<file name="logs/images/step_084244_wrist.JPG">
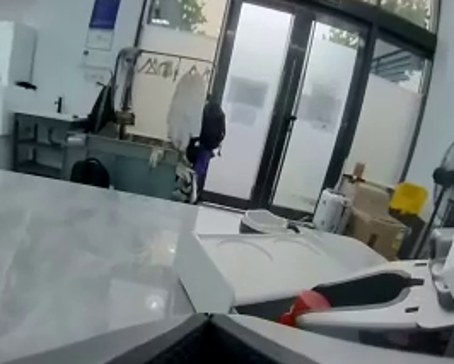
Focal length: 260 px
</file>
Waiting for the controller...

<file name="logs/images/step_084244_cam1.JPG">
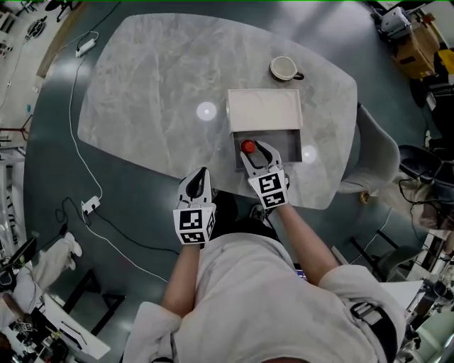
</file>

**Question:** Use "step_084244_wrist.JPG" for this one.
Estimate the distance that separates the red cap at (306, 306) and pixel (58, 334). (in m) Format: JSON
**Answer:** {"estimate_m": 0.25}

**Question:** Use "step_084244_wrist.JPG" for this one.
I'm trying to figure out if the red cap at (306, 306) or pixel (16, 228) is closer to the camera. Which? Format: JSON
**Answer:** {"estimate": "red cap at (306, 306)"}

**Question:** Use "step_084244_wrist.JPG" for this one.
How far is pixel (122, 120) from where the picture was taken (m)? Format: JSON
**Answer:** {"estimate_m": 2.44}

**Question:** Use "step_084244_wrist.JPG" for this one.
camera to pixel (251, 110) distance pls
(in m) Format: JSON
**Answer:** {"estimate_m": 2.83}

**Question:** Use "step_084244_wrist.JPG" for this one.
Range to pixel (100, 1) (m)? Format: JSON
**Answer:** {"estimate_m": 2.18}

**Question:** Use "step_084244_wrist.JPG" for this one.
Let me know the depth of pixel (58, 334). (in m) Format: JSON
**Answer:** {"estimate_m": 0.21}

